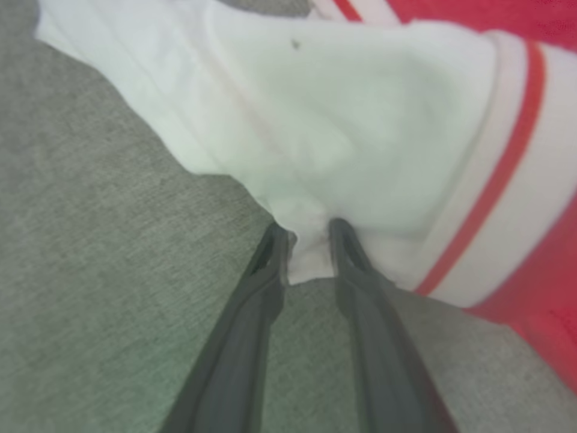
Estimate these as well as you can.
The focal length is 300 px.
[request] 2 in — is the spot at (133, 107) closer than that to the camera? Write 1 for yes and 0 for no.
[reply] 0
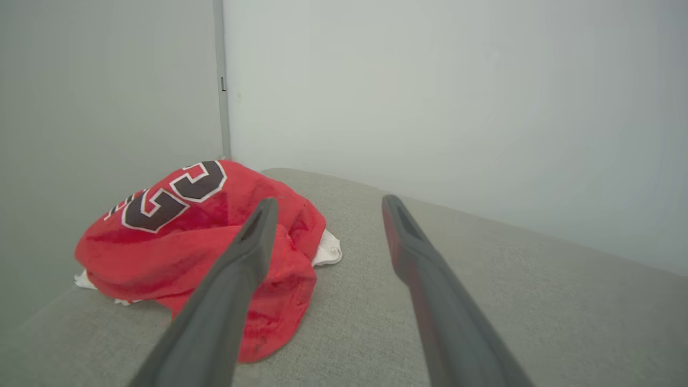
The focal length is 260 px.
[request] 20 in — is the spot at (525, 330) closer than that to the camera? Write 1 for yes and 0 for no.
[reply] 1
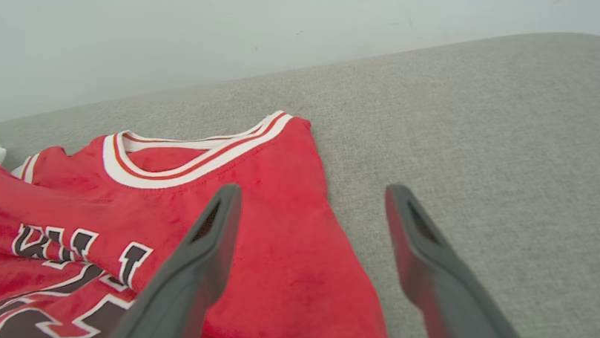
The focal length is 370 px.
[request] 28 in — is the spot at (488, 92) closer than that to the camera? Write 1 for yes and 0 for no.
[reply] 1
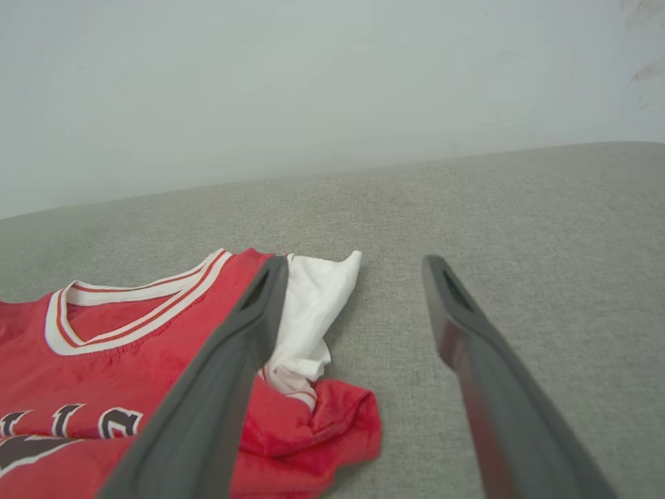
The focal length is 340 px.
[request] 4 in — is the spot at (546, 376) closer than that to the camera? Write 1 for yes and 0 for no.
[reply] 0
